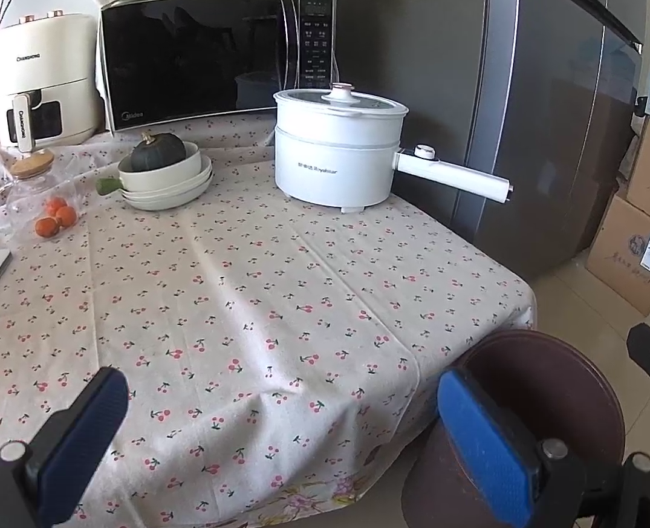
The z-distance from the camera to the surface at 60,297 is 0.386 meters.
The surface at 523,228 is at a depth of 0.783 meters.
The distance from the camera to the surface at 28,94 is 0.478 meters.
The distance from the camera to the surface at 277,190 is 0.670 meters.
